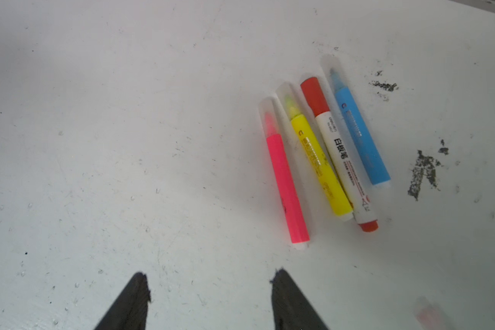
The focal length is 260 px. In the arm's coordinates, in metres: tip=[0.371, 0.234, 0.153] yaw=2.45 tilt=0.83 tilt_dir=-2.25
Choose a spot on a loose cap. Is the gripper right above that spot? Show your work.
Loose cap: pixel (438, 324)
Where the gripper would land: (212, 258)
Offset right in the picture ≈ 0.182 m
Offset up in the picture ≈ -0.046 m
Picture right, in the arm's axes = (cos(yaw), sin(yaw)) = (cos(2.45), sin(2.45)) = (-0.770, 0.638)
Picture up, in the arm's axes = (-sin(yaw), cos(yaw)) = (-0.638, -0.770)
Move = offset right * picture right + offset up * picture up = 0.182 * (-0.770, 0.638) + (-0.046) * (-0.638, -0.770) = (-0.111, 0.152) m
New position = tip + move = (0.371, 0.234) + (-0.111, 0.152) = (0.260, 0.386) m
Distance to move = sqrt((-0.111)^2 + 0.152^2) = 0.188 m
Lined up (within 0.02 m)? 0.188 >= 0.02, so no
